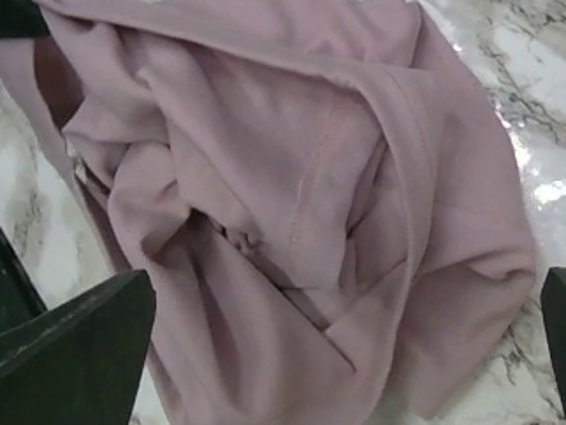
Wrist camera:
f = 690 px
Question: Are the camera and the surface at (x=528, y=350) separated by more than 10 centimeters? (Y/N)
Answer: Y

